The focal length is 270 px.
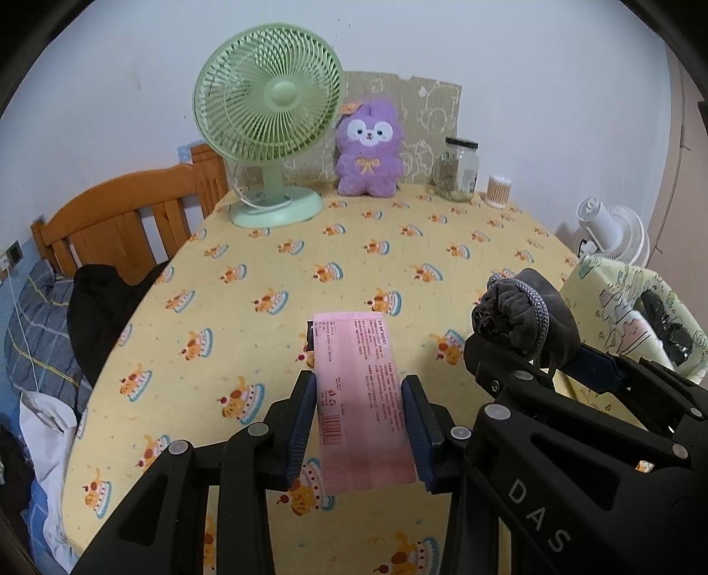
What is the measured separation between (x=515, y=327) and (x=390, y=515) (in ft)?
0.418

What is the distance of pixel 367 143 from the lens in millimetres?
462

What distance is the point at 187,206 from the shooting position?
22.75 inches

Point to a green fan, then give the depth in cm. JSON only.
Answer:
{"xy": [268, 102], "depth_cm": 25.0}

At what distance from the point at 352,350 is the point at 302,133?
1.104ft

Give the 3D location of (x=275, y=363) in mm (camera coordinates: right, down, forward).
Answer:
(-66, 45, 214)

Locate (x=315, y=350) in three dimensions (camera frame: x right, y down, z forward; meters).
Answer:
(-0.020, 0.020, 0.131)

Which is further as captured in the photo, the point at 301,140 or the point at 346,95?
the point at 346,95

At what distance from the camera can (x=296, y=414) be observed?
0.282ft

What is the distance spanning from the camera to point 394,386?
0.118 meters

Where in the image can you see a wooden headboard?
(120, 217)

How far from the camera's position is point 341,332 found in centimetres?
13.8

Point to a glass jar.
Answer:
(457, 170)

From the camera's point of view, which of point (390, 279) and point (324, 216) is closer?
point (390, 279)

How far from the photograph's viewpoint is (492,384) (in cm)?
8.9

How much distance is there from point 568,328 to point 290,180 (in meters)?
0.632

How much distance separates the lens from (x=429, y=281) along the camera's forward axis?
305 mm

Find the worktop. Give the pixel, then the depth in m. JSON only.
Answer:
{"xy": [248, 283], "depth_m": 0.296}

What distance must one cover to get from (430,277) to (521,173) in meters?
0.573

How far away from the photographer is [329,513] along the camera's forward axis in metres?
0.129

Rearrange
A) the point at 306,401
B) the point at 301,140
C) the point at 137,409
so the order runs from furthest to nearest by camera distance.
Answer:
the point at 301,140 → the point at 137,409 → the point at 306,401
